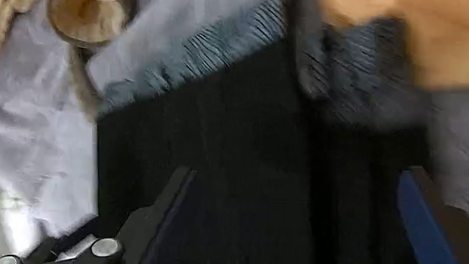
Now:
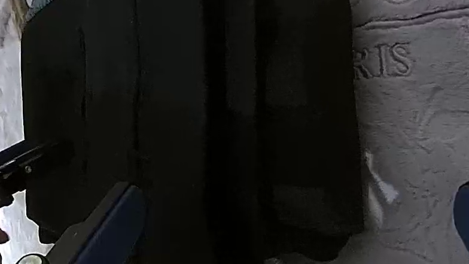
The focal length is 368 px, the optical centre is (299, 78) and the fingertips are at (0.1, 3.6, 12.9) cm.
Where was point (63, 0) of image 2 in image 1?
[148, 105]
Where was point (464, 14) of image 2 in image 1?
out of view
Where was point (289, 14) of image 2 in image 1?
[392, 173]
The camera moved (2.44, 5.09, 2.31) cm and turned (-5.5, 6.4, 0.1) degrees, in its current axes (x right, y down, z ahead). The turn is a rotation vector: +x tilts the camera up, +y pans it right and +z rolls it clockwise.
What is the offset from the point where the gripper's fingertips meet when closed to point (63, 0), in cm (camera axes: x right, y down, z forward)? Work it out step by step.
Same point in image 1: (148, 105)
Lens distortion: too large to triangulate
Depth by eye ≈ 19.2 cm
Right of the camera ≈ -14.8 cm
Down from the camera ≈ -4.9 cm
From the fingertips = (right, down, depth) - fingertips = (-14.8, -4.9, 19.2) - (0.1, 3.6, 12.9) = (-14.9, -8.5, 6.3) cm
Is that point where the fingertips would close? no
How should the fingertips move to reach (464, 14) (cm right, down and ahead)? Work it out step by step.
Same point in image 1: out of view, so can't triangulate
Depth by eye ≈ 12.8 cm
Right of the camera ≈ 6.3 cm
Down from the camera ≈ -2.4 cm
From the fingertips = (right, down, depth) - fingertips = (6.3, -2.4, 12.8) - (0.1, 3.6, 12.9) = (6.2, -6.0, -0.1) cm
Is that point where the fingertips would close? no
